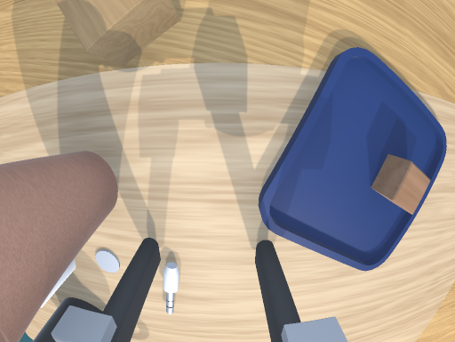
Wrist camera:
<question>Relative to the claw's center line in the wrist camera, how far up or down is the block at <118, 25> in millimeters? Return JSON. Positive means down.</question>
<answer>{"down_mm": -132}</answer>
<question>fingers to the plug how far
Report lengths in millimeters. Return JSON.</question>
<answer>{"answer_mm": 39}</answer>
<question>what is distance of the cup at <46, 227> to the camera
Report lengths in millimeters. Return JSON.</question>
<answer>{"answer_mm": 64}</answer>
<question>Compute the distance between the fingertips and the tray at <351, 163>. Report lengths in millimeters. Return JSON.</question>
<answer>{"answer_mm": 111}</answer>
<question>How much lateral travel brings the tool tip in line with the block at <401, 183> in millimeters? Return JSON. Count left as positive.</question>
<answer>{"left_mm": -117}</answer>
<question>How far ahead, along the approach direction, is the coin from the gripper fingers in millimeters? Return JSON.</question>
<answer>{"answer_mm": 6}</answer>
